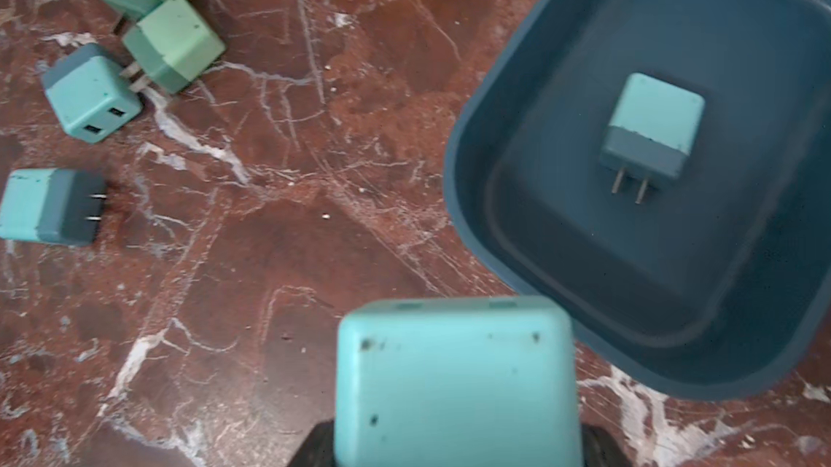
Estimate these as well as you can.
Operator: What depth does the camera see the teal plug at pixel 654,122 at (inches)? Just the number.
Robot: 10.0
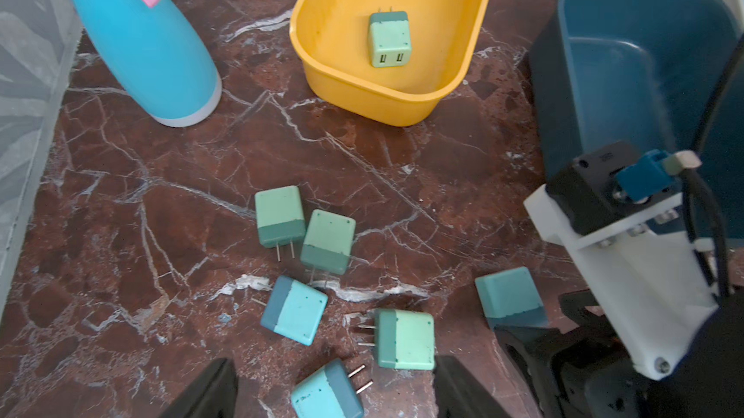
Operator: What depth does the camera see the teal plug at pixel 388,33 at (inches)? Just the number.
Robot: 11.8
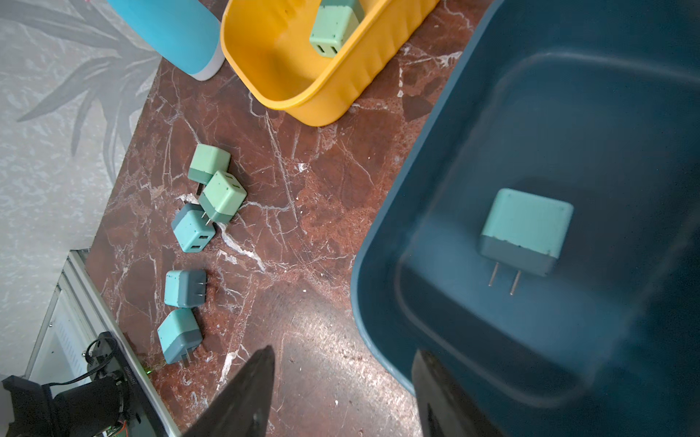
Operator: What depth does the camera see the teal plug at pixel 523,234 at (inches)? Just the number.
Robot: 6.0
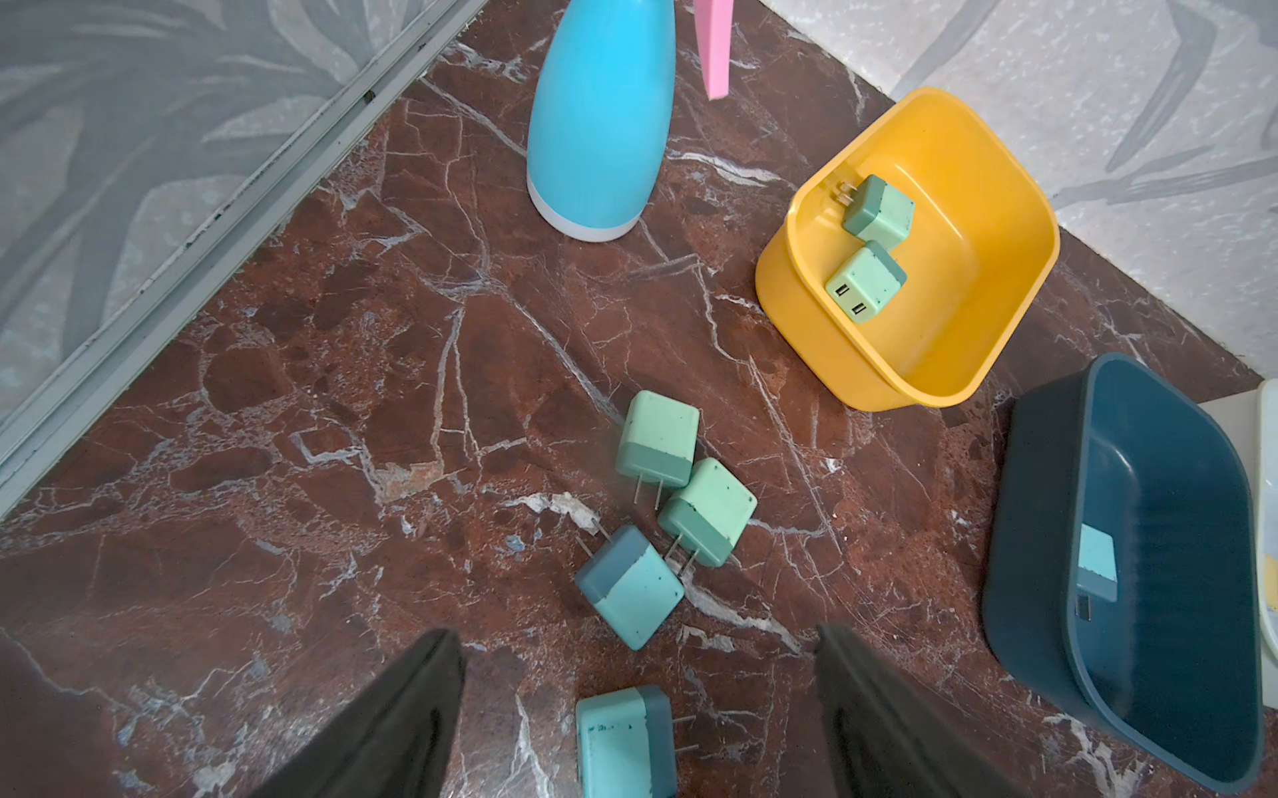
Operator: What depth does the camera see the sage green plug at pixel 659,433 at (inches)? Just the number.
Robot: 10.2
